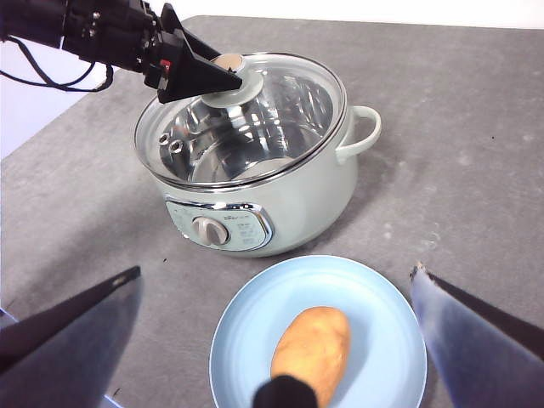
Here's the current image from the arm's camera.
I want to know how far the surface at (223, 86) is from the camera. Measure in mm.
393 millimeters
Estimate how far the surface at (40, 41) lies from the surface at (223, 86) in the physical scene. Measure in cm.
16.1 centimeters
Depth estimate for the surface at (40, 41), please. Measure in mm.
317 millimeters
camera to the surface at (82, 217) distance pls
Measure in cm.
58.3 centimeters
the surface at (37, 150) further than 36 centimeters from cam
yes
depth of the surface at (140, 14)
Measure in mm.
332 millimeters
